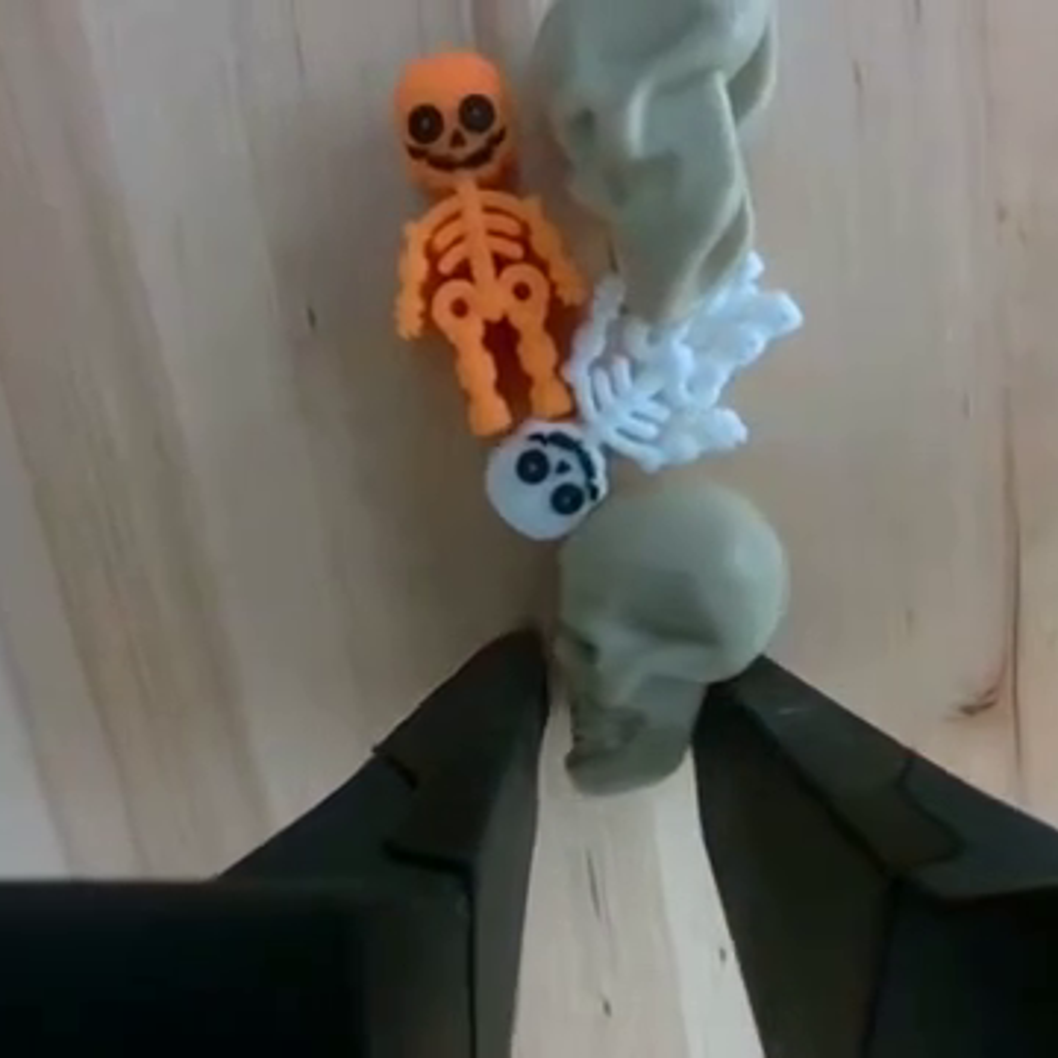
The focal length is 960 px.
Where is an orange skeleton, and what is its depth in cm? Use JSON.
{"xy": [483, 268], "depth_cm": 8.5}
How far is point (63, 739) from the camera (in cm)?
10.7
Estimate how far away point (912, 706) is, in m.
0.109
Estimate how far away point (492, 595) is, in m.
0.105
